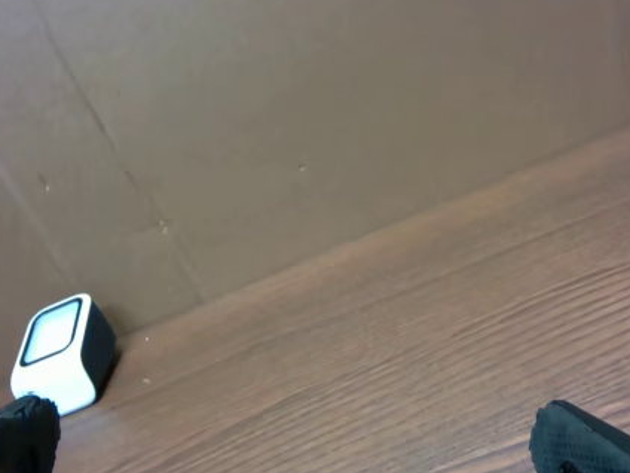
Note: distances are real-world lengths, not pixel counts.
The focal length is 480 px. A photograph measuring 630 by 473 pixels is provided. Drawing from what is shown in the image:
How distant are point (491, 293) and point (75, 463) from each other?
0.420m

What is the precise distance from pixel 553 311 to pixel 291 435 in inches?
8.96

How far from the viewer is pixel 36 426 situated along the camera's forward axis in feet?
0.282

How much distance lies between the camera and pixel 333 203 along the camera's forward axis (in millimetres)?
632

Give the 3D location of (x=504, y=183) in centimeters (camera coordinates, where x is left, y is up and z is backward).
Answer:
(-24.3, 6.7, -62.4)

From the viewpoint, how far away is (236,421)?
412 millimetres

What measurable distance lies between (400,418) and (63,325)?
42.5cm

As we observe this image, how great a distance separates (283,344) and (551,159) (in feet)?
1.389

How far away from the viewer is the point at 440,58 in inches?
22.95

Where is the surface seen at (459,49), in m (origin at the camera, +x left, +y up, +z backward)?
(-0.173, 0.223, -0.582)

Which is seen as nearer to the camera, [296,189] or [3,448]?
[3,448]

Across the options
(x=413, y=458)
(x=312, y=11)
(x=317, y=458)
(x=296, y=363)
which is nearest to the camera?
(x=413, y=458)

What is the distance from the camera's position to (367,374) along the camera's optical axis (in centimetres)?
40.2

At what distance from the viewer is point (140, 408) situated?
1.599 ft

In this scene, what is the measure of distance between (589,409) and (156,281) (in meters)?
0.522

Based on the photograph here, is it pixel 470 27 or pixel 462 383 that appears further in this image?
pixel 470 27

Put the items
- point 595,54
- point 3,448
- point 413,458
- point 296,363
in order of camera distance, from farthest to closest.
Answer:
point 595,54, point 296,363, point 413,458, point 3,448

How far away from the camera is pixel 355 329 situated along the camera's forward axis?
464 millimetres

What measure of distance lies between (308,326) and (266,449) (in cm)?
15.6

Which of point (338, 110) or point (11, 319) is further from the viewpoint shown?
point (11, 319)

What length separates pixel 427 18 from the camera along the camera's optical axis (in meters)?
0.566

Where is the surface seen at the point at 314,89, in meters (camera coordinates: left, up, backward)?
(0.001, 0.175, -0.581)

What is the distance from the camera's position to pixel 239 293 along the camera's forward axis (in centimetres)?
64.3
